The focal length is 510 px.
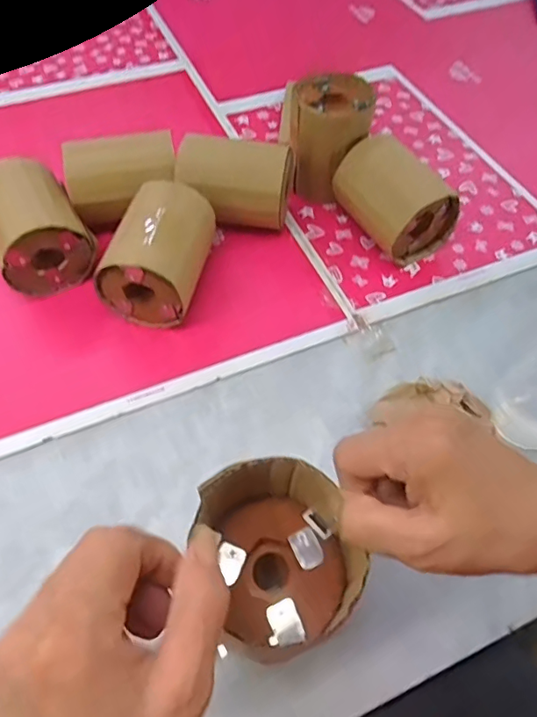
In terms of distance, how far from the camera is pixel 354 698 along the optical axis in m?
0.33

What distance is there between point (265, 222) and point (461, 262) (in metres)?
0.21

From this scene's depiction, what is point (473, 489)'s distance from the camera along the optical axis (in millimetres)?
205

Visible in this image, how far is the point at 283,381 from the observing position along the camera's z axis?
456mm

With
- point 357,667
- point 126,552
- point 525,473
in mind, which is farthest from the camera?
point 357,667

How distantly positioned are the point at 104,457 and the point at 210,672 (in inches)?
10.25

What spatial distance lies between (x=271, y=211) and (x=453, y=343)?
0.734ft

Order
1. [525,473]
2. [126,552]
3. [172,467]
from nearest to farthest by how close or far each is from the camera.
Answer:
1. [126,552]
2. [525,473]
3. [172,467]

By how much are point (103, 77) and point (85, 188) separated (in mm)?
349

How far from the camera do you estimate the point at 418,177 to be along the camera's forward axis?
19.11 inches

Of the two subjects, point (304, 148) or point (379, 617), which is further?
point (304, 148)

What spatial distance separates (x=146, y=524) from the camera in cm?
38.8

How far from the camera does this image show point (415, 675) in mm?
339

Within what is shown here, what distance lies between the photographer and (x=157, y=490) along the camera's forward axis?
0.40 meters

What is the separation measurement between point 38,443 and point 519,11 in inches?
39.16

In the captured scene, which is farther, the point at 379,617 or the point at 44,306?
the point at 44,306

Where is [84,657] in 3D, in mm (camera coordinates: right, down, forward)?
(-59, 96, 162)

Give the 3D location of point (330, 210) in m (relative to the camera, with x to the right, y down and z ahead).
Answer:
(0.072, -0.171, 0.585)

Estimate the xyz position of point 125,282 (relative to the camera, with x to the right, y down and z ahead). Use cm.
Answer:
(-12.6, -6.7, 44.5)

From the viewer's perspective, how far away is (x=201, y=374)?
46.1 cm

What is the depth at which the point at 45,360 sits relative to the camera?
1.589ft

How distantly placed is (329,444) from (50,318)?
11.92 inches

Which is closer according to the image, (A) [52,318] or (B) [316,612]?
(B) [316,612]
